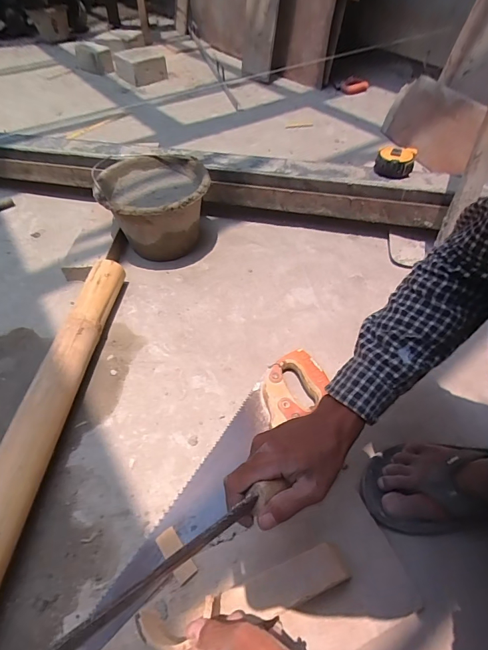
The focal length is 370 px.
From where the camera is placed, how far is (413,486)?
0.49 m

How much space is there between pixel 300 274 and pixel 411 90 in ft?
2.93

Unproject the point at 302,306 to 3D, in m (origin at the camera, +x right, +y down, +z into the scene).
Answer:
(0.118, -0.037, 0.755)

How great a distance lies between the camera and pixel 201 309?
0.76 meters

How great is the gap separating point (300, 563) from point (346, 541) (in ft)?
0.32

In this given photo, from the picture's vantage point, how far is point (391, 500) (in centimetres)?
48.2

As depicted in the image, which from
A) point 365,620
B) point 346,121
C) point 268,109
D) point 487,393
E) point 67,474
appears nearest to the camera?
point 365,620

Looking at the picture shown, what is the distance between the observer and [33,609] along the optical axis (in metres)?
0.44

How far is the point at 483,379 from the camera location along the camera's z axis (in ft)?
2.00

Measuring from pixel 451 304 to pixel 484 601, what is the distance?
1.262 ft

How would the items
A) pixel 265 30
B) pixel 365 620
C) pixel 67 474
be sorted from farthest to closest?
1. pixel 265 30
2. pixel 67 474
3. pixel 365 620

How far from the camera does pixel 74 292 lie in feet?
2.62

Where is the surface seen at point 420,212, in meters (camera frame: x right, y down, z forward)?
(0.390, -0.249, 0.820)

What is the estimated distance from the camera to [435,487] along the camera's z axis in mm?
473

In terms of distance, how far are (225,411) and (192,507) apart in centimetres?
15.3

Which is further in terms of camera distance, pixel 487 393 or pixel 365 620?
pixel 487 393

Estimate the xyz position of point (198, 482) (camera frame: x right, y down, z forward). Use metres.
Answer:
(-0.064, 0.221, 0.521)

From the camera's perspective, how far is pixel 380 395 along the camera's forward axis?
38.1 centimetres

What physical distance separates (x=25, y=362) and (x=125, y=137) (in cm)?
98.3

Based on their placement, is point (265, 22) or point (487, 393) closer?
point (487, 393)

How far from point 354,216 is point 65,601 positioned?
0.86 meters

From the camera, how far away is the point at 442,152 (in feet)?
3.58

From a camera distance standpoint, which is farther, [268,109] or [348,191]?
[268,109]
